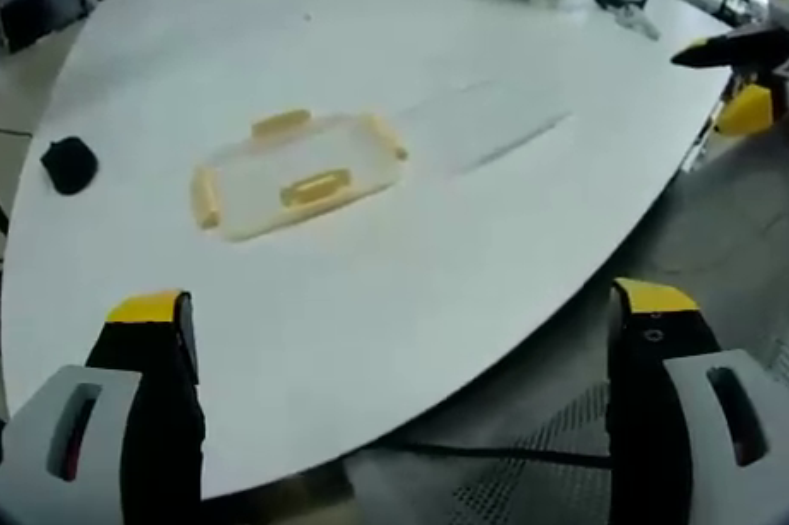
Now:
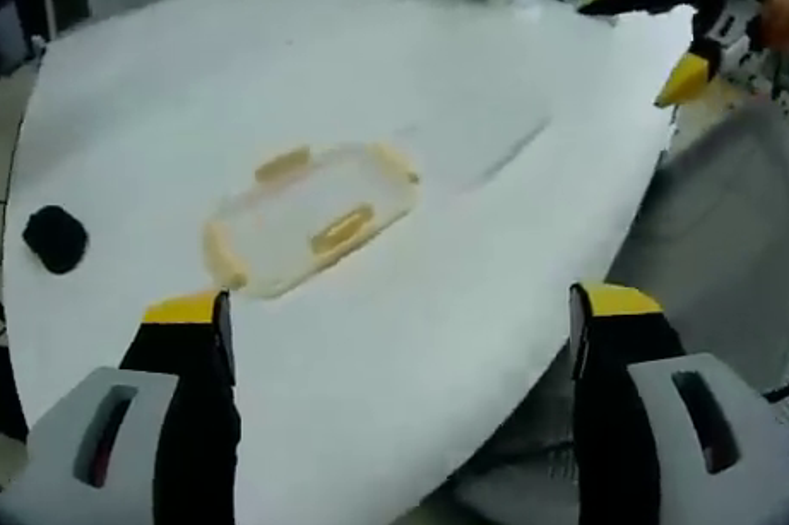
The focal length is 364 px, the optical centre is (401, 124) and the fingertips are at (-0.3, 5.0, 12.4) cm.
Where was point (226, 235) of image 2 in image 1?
[213, 179]
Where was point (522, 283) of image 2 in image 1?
[497, 270]
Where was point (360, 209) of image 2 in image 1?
[336, 172]
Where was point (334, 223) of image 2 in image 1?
[307, 179]
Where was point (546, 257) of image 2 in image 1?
[532, 251]
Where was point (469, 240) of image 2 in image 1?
[447, 220]
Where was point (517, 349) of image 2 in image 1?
[479, 334]
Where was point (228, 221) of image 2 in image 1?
[219, 167]
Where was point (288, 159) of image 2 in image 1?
[284, 119]
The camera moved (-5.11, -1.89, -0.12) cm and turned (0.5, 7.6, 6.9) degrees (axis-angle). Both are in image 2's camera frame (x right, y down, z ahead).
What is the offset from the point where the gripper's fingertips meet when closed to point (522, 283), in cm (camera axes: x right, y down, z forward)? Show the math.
In image 1: (497, 270)
Lens distortion: too large to triangulate
Depth by eye: about 26.3 cm
Right of the camera: about 9.8 cm
Down from the camera: about 12.8 cm
From the fingertips = (right, down, depth) - fingertips = (9.8, 12.8, 26.3) - (-0.3, 5.0, 12.4) = (10.1, 7.8, 13.9) cm
Between the fingers? no
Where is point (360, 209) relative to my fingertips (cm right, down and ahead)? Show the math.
In image 1: (336, 172)
Lens distortion: small
Without the rotation = (336, 172) rotated by (-0.5, -7.6, -6.9) degrees = (291, 188)
Parallax in x = 291 - 360 = -69 px
Pixels from centre = 291 - 401 = -110 px
Depth = (focal length * move right - pixels from centre * move ahead) / parallax = (364 * (-5.11) - (-110) * (-0.12)) / (-69) = (-1860.04 - 13.2) / (-69) = -1873.24 / (-69) = 27.1 cm
Right of the camera: about -3.1 cm
Down from the camera: about 6.5 cm
From the fingertips = (right, down, depth) - fingertips = (-3.1, 6.5, 27.1) - (-0.3, 5.0, 12.4) = (-2.8, 1.5, 14.7) cm
Between the fingers? no
